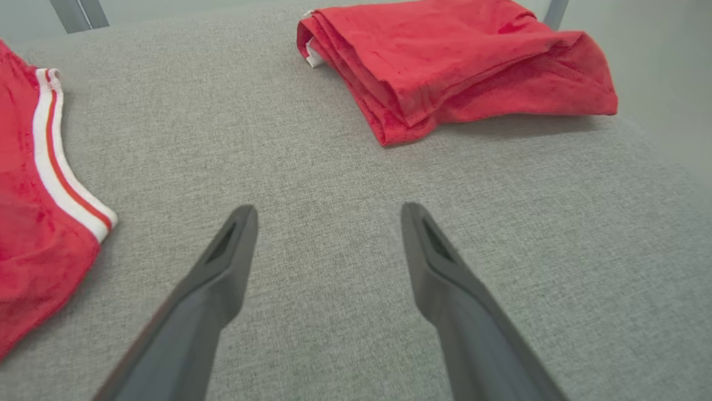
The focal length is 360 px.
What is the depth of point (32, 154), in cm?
18.7
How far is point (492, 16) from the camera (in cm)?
27.4
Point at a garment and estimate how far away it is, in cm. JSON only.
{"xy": [447, 59], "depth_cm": 19.6}
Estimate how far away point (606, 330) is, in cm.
14.8
